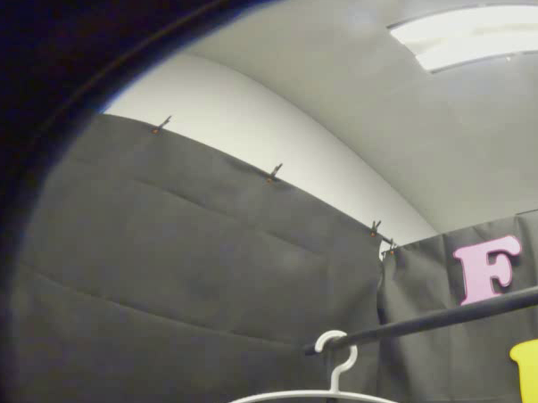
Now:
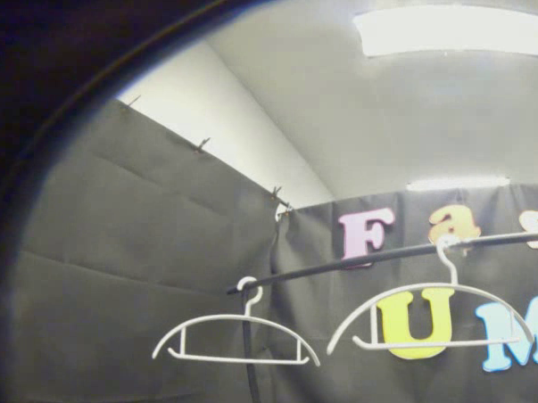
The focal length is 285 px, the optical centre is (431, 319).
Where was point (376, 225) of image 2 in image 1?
[500, 257]
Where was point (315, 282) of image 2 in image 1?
[432, 332]
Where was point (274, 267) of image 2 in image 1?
[382, 314]
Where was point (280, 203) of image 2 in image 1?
[382, 240]
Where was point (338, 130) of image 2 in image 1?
[429, 163]
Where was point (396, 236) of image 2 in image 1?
[526, 269]
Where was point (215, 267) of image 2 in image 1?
[307, 314]
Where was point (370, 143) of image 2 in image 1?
[466, 174]
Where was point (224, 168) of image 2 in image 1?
[307, 200]
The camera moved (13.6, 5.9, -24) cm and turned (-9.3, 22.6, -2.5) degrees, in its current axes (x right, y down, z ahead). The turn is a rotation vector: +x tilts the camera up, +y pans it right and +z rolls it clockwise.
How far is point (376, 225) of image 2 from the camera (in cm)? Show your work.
Same point in image 1: (500, 257)
Lens distortion: too large to triangulate
Depth ~ 135.3 cm
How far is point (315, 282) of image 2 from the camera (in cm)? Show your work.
Same point in image 1: (432, 332)
Lens distortion: too large to triangulate
Depth ~ 126.7 cm
